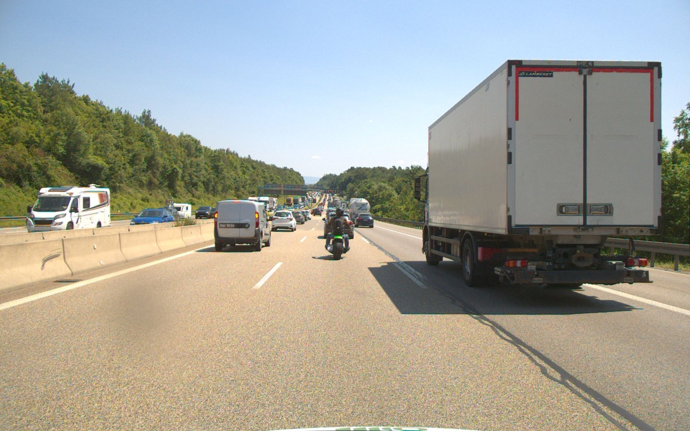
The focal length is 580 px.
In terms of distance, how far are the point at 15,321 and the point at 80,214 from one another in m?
26.2

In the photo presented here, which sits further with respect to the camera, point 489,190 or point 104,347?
point 489,190

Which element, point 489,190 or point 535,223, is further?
point 489,190

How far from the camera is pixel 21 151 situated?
6492cm

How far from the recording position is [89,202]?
33.2 metres

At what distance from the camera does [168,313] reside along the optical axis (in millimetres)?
8745

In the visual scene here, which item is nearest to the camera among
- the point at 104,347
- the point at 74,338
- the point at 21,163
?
the point at 104,347

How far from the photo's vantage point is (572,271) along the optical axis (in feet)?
32.2

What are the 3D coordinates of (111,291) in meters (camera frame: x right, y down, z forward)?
(-4.59, 1.46, 11.14)

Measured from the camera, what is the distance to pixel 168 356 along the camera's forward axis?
243 inches

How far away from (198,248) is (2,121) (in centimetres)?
4999

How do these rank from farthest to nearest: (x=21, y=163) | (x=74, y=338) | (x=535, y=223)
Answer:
1. (x=21, y=163)
2. (x=535, y=223)
3. (x=74, y=338)

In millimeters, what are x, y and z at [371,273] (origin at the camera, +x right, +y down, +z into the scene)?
(523, 1500, 14857)

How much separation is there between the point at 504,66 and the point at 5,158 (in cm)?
6716

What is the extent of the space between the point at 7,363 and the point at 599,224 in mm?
8176

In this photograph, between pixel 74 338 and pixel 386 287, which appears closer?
pixel 74 338

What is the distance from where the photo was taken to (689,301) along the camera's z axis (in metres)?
10.3

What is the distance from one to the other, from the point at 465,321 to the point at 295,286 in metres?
4.59

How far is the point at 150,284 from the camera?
1226cm

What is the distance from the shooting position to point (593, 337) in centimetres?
729

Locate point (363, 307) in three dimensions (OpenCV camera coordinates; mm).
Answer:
(206, 1489, 9478)

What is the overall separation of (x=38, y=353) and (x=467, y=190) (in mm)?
8838

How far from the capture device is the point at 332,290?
37.6ft
